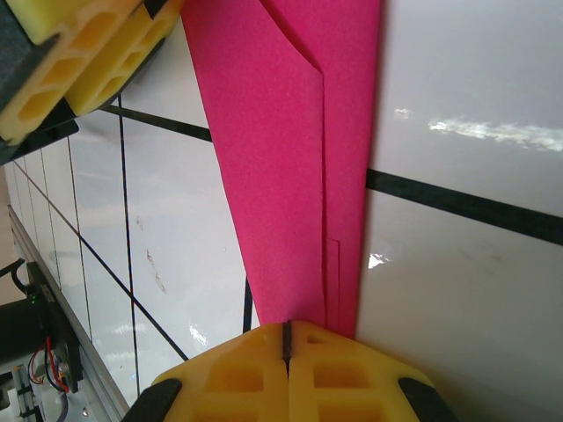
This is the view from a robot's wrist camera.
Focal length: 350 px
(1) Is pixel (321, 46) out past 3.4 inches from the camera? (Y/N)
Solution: N.
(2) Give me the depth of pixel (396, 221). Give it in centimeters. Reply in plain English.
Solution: The z-distance from the camera to pixel (396, 221) is 6.8 centimeters.
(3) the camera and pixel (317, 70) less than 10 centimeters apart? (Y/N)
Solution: Y.
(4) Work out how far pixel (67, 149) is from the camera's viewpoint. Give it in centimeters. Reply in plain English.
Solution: The estimated depth of pixel (67, 149) from the camera is 24.2 centimeters.
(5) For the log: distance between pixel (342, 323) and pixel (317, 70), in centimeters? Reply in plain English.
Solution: The estimated distance from pixel (317, 70) to pixel (342, 323) is 5.6 centimeters.
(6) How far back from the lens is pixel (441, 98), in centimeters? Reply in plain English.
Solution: Looking through the camera, pixel (441, 98) is about 5.8 centimeters away.
